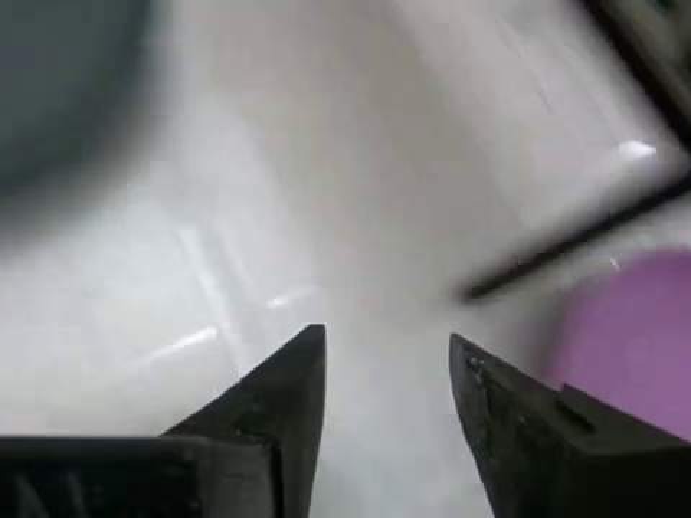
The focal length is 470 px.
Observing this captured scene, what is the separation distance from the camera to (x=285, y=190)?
8.03 inches

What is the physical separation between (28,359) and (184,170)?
0.294ft

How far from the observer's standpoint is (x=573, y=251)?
0.825ft

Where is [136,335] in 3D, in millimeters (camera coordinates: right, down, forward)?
(-74, 27, 162)

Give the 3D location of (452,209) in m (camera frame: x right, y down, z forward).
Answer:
(0.053, -0.025, 0.232)

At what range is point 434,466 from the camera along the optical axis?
183 millimetres

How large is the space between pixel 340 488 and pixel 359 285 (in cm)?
7.9

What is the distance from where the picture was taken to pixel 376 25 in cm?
26.2

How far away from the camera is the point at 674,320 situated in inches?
9.93

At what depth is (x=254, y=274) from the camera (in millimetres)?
185

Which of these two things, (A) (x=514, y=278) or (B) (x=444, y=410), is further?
(A) (x=514, y=278)

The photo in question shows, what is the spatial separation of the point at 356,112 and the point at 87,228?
0.442 ft

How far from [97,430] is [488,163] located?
0.218 m

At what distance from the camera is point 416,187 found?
0.754 feet

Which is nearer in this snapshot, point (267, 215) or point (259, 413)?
point (259, 413)

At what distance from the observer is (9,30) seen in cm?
18.2

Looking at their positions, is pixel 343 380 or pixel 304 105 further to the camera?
pixel 304 105

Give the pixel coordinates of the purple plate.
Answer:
[658, 344]
